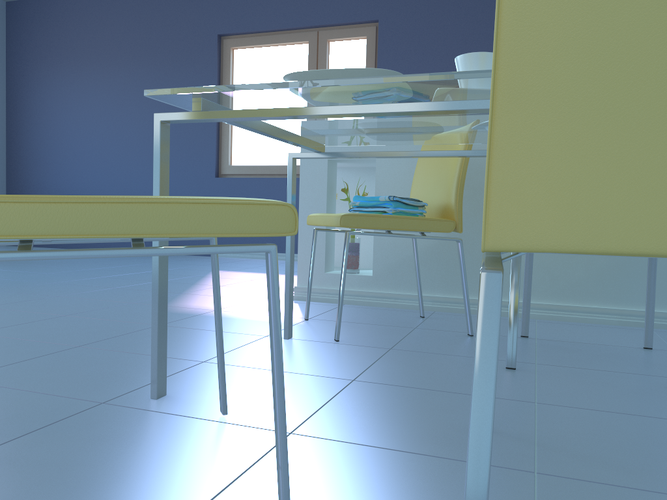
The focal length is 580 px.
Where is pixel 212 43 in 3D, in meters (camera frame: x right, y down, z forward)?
(-1.07, -1.83, 5.14)

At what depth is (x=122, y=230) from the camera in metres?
0.62

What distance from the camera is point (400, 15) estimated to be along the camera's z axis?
4573mm

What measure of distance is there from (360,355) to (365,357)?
3cm

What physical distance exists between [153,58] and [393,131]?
15.1ft

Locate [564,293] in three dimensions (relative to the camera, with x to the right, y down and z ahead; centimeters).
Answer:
(88, 17, 220)

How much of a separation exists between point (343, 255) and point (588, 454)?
36.7 inches

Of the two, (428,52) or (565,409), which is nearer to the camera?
(565,409)

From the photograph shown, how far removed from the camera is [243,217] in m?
0.66

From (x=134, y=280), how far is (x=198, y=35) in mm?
2903

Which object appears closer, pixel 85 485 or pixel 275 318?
pixel 275 318

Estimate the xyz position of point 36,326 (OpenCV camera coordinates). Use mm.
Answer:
(-932, 241, 1815)

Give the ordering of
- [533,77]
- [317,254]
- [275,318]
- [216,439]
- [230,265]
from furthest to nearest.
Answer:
1. [230,265]
2. [317,254]
3. [216,439]
4. [275,318]
5. [533,77]

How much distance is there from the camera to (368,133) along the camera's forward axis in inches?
57.0

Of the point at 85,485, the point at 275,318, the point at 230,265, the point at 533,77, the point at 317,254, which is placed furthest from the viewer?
the point at 230,265

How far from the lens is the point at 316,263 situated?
2.53 meters

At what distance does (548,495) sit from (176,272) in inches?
125

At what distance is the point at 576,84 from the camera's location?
55 centimetres

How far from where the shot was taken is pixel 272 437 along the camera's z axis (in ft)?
3.11

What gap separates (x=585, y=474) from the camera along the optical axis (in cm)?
84

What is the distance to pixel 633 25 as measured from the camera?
524 mm

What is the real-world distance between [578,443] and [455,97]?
620mm

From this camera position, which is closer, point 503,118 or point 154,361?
point 503,118
